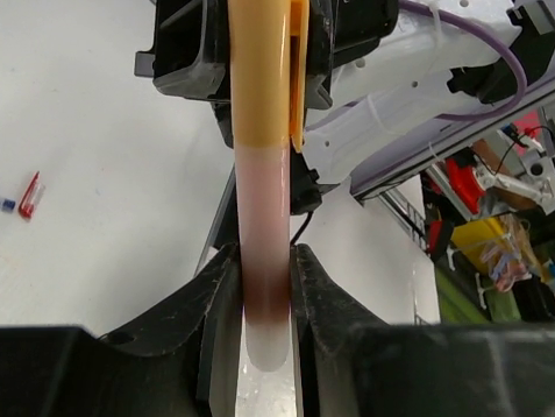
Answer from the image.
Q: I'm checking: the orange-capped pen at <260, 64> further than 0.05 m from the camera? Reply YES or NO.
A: YES
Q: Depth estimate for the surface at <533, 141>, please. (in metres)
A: approx. 0.900 m
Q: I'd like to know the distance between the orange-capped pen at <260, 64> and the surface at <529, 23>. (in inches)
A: approx. 13.1 in
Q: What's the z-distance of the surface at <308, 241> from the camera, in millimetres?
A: approx. 746 mm
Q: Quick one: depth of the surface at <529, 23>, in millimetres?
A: approx. 338 mm
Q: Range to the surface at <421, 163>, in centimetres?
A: approx. 88.2 cm
